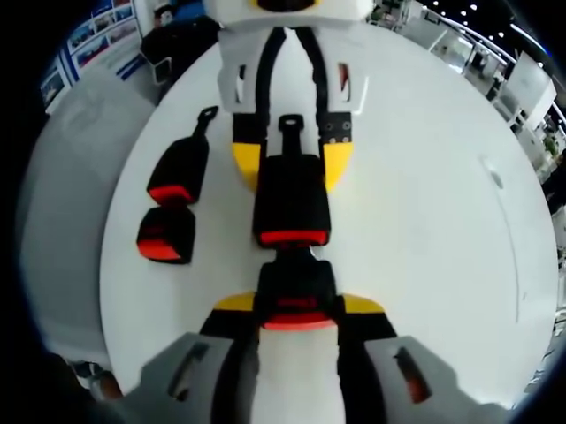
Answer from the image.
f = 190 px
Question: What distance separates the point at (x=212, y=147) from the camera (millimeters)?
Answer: 185 millimeters.

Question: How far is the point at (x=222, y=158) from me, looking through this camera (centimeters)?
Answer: 17.7 centimeters.

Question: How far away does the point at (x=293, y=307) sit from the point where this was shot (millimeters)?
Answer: 100 millimeters.

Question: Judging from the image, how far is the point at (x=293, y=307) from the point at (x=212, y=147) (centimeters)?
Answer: 17.9 centimeters.

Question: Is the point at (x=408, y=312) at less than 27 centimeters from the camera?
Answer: Yes.

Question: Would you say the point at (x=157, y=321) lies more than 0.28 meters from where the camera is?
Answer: No.

